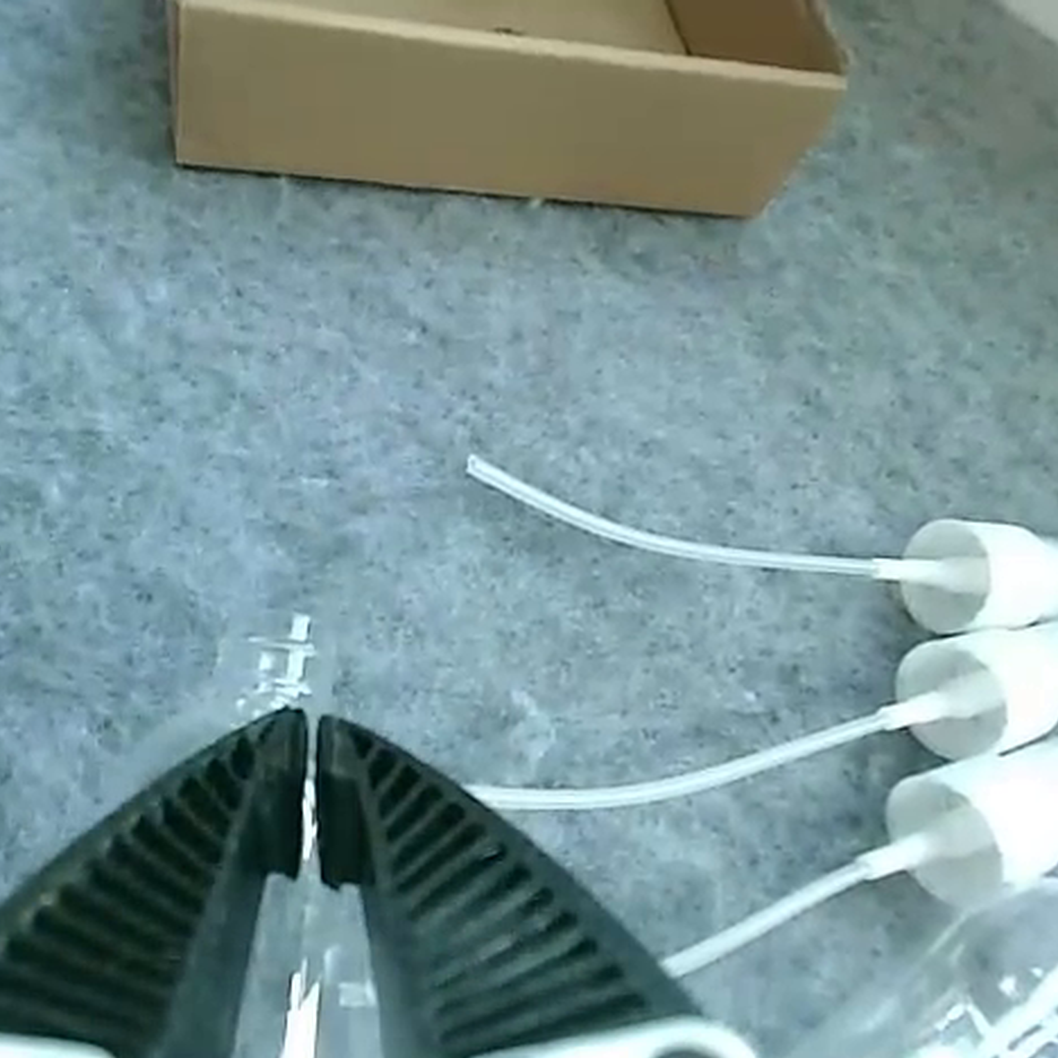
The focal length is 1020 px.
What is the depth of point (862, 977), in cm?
17.0
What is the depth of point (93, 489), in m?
0.189
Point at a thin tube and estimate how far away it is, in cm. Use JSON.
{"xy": [575, 801], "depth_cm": 17.6}
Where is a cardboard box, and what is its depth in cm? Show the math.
Pixel: (616, 100)
Endpoints: (172, 106), (835, 106)
Size in the image = 835 - 172 = 663 px
Actual size ≈ 14.9 cm
Distance from the camera = focal length × actual size / size in the image = 1020 × 14.9 / 663 = 22.9 cm
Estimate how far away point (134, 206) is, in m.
0.227
